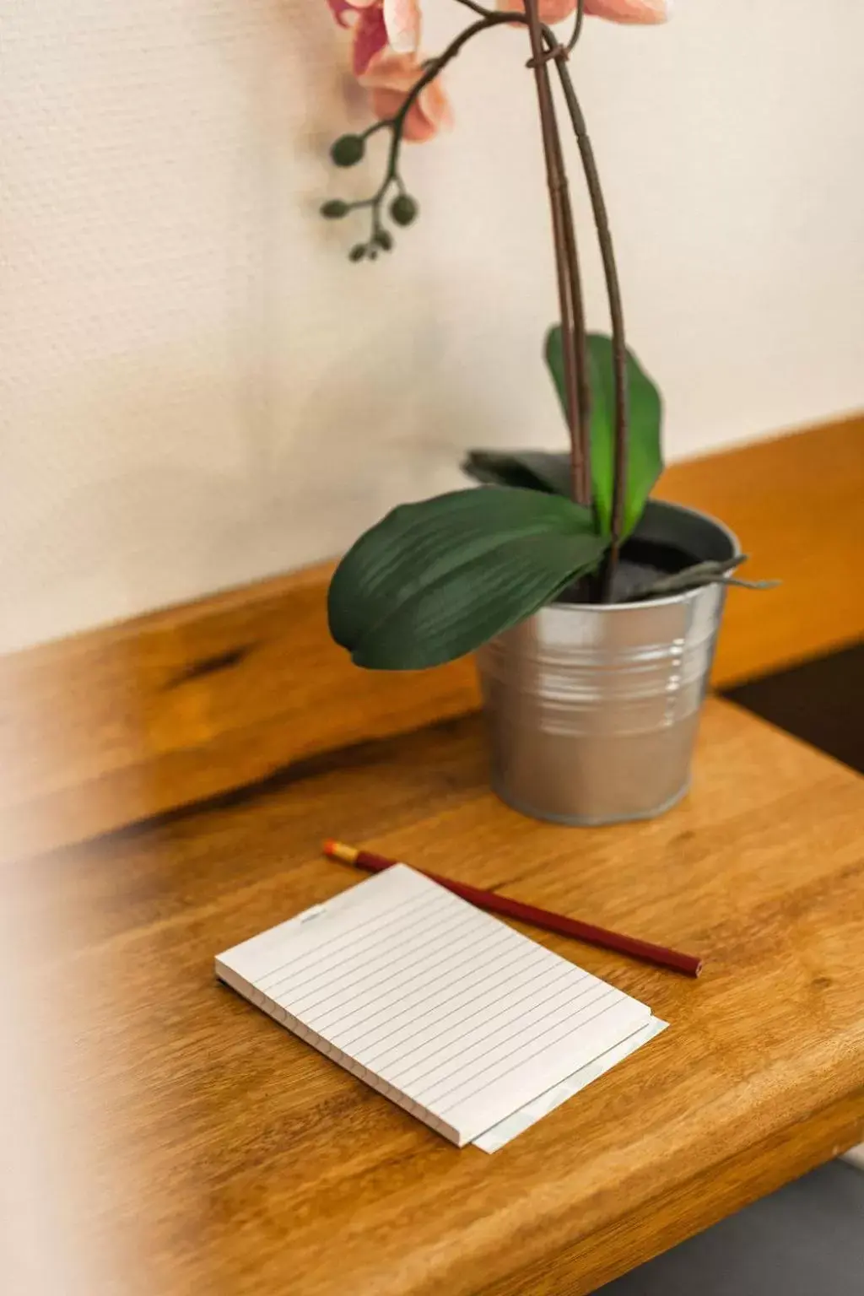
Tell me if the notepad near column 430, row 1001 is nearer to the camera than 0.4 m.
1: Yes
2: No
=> 2: No
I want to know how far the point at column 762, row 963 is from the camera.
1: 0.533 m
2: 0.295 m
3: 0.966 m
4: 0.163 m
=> 3: 0.966 m
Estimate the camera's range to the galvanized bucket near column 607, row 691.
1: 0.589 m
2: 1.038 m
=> 2: 1.038 m
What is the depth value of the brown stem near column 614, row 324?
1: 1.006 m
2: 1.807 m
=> 1: 1.006 m
